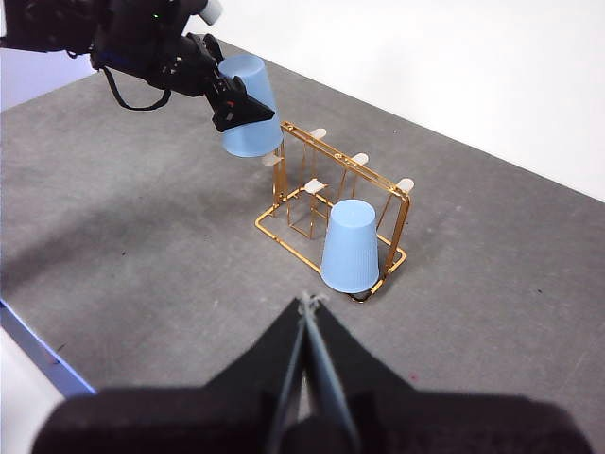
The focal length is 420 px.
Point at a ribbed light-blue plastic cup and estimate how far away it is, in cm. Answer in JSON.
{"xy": [350, 260], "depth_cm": 54.0}
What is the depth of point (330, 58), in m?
0.954
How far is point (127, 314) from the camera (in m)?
0.576
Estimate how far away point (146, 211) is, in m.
0.702
